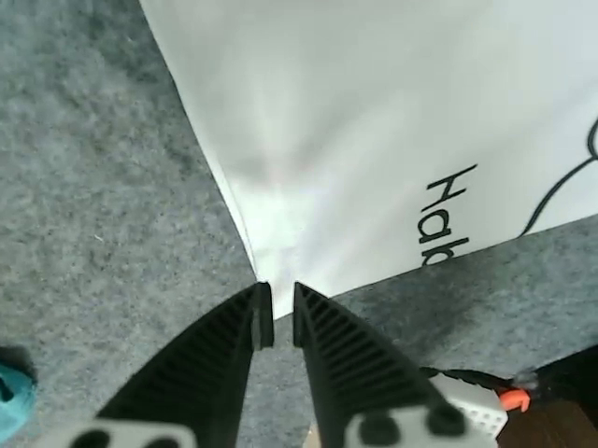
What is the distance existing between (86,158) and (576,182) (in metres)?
0.18

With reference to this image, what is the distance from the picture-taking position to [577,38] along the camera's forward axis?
0.14m

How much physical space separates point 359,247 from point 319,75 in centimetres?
7.5

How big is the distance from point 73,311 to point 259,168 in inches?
3.99

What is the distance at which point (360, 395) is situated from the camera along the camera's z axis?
85 mm

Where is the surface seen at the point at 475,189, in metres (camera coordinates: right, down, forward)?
(0.070, -0.014, 0.166)

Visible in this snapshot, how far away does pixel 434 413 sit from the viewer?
0.08 m

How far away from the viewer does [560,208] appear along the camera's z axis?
0.18m

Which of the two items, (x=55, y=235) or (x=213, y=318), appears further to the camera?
(x=55, y=235)

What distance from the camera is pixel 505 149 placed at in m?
0.16

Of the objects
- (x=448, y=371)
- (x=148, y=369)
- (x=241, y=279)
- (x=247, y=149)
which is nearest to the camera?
(x=148, y=369)

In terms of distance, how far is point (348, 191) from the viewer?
15.9 centimetres

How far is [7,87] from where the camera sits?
122 mm

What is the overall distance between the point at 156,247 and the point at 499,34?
0.455ft

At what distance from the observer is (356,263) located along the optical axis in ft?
0.60

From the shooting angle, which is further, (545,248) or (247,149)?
(545,248)

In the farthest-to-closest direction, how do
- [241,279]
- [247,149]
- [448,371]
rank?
[448,371] > [241,279] > [247,149]

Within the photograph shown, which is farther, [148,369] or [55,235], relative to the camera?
[55,235]

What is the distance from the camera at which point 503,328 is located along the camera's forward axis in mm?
224

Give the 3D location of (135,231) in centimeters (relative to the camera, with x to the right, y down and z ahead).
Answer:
(-6.0, 0.2, 15.7)

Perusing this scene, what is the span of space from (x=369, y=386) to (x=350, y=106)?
0.292 ft

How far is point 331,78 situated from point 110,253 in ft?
0.34

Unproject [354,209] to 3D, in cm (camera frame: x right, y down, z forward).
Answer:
(2.2, -0.6, 16.4)
